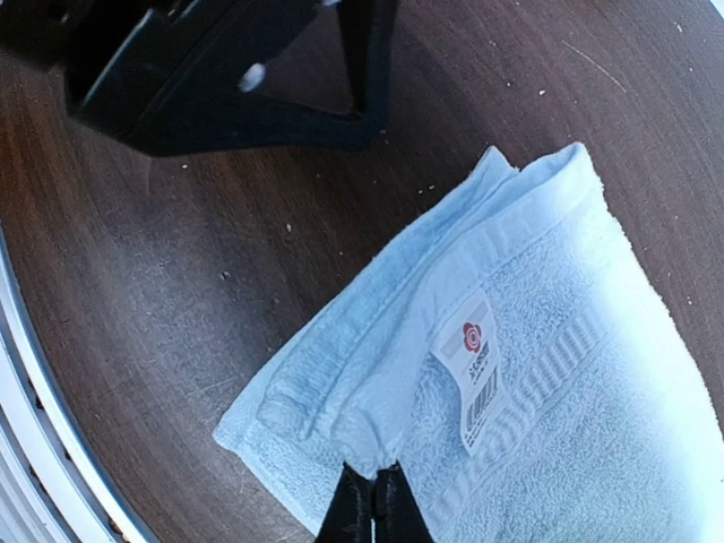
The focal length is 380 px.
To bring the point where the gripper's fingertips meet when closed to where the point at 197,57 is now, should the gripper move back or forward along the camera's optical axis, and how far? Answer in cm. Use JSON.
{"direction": "back", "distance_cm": 4.4}

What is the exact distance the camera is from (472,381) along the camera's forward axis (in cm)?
13.5

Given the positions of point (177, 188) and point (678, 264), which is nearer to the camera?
point (177, 188)

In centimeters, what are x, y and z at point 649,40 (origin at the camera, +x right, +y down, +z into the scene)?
(22.9, -18.6, 21.3)

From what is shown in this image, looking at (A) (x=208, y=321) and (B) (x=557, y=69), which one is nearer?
(A) (x=208, y=321)

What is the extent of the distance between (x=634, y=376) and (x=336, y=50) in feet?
0.703

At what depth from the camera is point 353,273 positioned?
157 mm

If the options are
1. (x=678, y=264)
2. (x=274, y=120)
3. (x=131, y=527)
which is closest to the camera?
(x=274, y=120)

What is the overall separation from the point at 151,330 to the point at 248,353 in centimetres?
4.4

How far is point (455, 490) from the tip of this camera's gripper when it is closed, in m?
0.058

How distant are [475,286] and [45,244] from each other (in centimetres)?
19.5

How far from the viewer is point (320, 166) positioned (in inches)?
6.33

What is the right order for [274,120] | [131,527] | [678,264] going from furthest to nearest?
[678,264]
[131,527]
[274,120]

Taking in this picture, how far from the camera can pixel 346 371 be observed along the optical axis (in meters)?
0.132

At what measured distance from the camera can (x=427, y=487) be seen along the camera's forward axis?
128 millimetres

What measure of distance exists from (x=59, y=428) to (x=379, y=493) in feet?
0.520

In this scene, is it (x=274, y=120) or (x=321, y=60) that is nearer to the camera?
(x=274, y=120)

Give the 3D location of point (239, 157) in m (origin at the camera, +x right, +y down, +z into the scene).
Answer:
(-0.056, -0.049, 0.156)

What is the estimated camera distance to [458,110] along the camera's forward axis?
174 mm

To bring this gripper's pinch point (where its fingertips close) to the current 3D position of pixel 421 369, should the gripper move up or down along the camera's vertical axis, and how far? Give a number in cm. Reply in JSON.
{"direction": "up", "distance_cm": 1.9}

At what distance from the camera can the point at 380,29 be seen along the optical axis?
0.079 m

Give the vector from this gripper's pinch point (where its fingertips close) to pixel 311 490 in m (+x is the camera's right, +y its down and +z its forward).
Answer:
(-0.024, 0.035, 0.044)

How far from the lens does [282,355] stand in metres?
0.147

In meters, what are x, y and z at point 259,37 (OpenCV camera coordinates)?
(-0.018, -0.040, 0.056)

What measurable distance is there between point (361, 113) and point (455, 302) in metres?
0.073

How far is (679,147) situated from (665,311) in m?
0.137

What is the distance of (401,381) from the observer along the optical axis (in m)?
0.128
